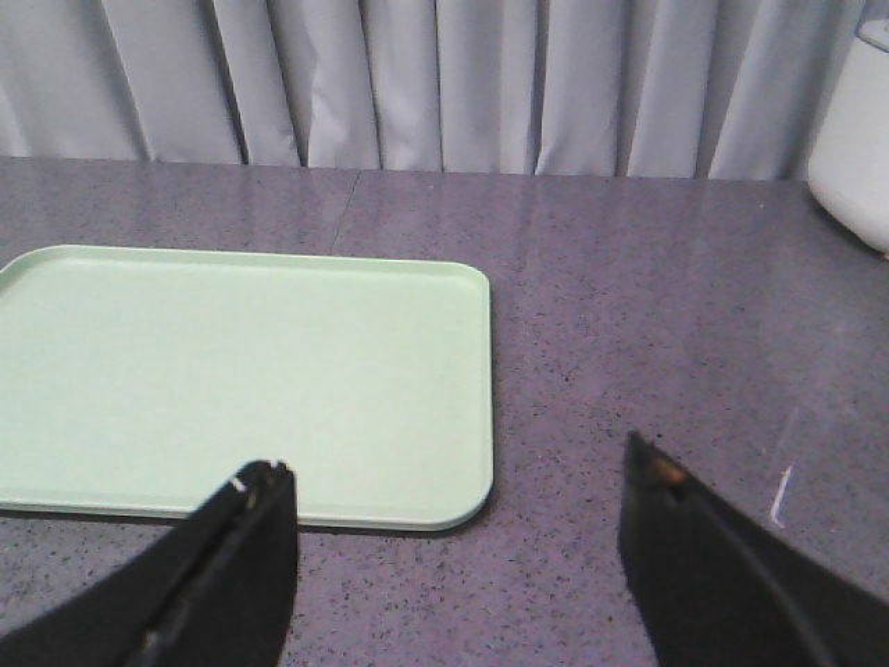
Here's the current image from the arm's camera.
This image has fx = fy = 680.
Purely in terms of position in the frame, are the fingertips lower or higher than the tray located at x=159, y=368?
In the frame, the fingertips appear lower than the tray located at x=159, y=368.
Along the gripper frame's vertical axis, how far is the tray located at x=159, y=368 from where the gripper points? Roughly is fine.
The gripper's vertical error to the tray located at x=159, y=368, expressed in its own frame, is 12 cm down.
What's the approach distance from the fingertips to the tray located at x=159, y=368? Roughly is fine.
To be level with the tray, the gripper must still advance 30 cm.
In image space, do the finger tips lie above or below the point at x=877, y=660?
In the frame, the finger tips are above the point at x=877, y=660.
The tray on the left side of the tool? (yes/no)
Yes.
